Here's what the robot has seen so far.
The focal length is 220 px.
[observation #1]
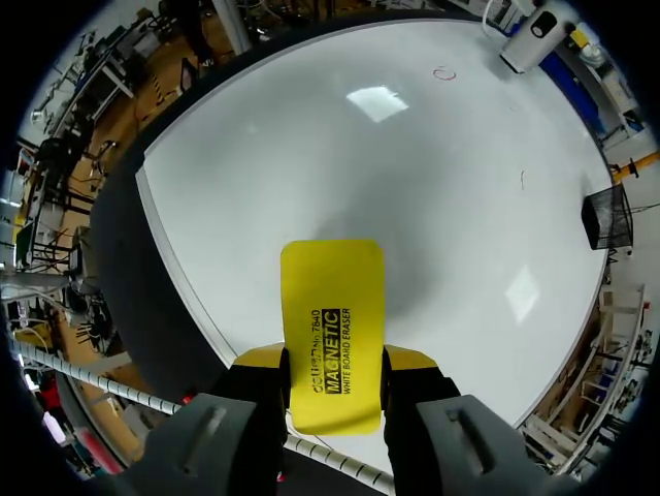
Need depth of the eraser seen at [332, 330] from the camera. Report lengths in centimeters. I'd say 8.9 centimetres.
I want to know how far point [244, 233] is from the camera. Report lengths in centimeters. Its depth is about 16.3 centimetres.
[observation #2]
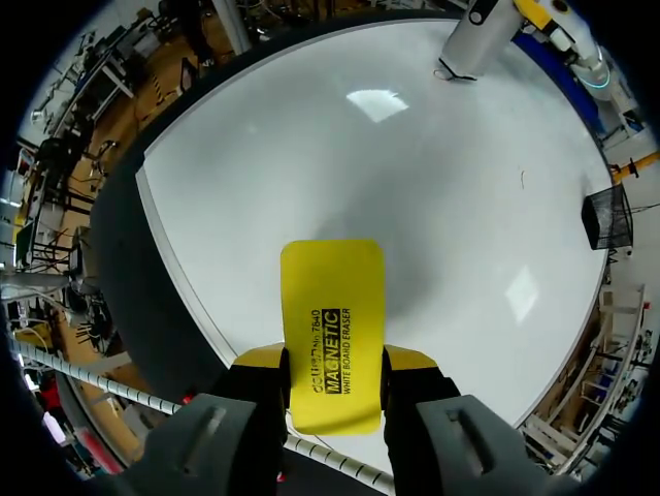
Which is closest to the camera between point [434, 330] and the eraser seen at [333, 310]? The eraser seen at [333, 310] sits closer.
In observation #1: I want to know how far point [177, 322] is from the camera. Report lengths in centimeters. It's 15.9 centimetres away.
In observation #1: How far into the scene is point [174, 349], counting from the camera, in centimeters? Somewhere near 15.6 centimetres.
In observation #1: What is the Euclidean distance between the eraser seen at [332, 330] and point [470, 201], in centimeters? My estimate is 16.4 centimetres.
